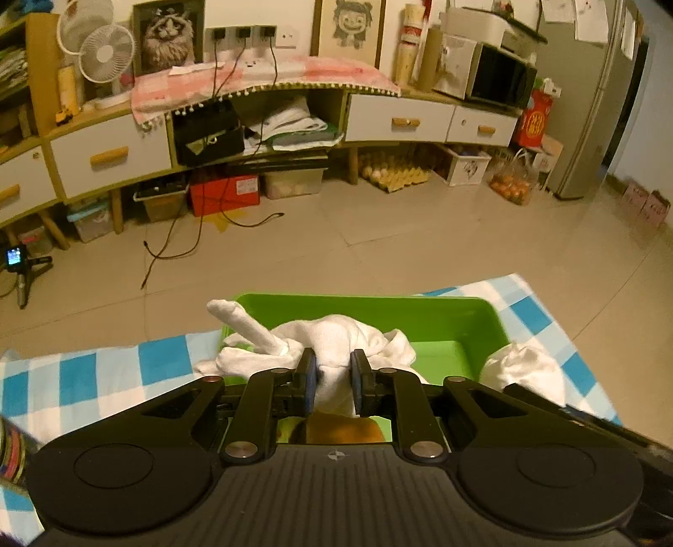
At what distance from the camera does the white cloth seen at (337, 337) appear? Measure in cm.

Around 14.8 cm

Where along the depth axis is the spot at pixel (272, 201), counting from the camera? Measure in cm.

Around 103.9 cm

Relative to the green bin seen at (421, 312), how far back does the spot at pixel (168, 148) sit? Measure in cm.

Around 44.2 cm

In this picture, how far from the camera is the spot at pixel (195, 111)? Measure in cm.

Around 71.6 cm

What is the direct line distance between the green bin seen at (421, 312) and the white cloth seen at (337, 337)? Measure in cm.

Around 16.3 cm

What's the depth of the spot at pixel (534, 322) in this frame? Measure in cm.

Around 36.2 cm

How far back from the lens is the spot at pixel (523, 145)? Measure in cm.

Around 132.0 cm

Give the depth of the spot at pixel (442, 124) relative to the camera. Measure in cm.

Around 106.7 cm

